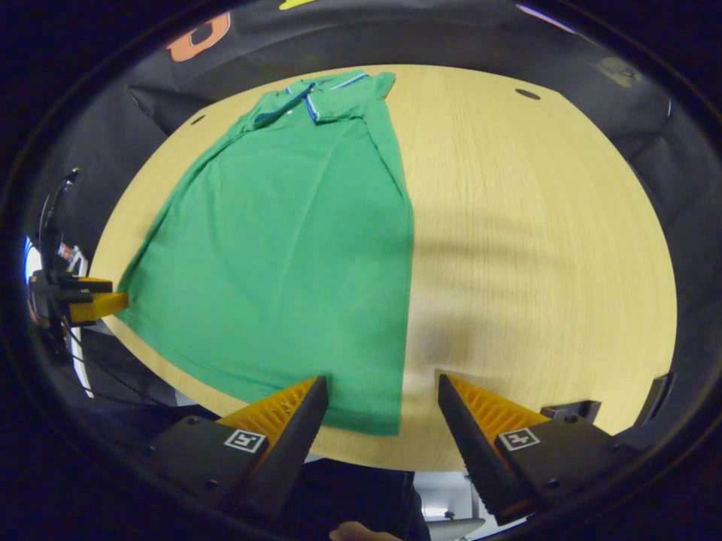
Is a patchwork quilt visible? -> no
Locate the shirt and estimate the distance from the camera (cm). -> (289, 248), 19.6 cm
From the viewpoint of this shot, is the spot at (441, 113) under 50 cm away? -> yes
